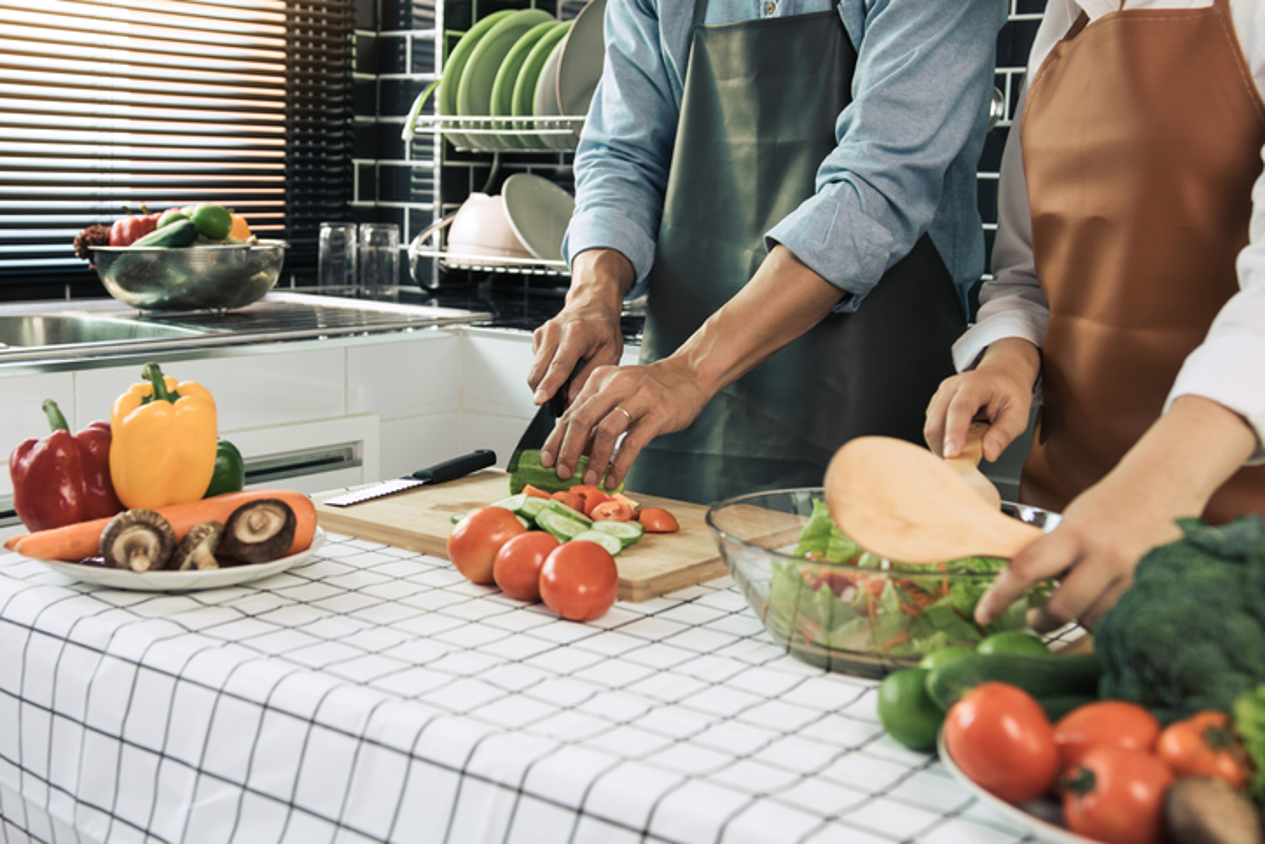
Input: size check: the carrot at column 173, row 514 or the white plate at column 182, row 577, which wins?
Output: carrot
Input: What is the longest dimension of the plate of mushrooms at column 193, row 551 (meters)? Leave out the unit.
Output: 0.22
